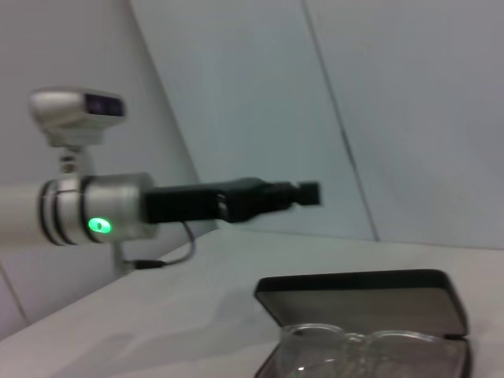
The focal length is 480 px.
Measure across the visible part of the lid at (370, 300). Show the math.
Real size: about 16.6 cm
Opposite edges: (255, 296), (460, 304)
Apparent size = sqrt((460 - 255)^2 + (304 - 296)^2) = 205 px
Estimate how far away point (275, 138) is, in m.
0.70
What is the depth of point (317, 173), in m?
0.67
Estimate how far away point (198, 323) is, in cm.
56.1
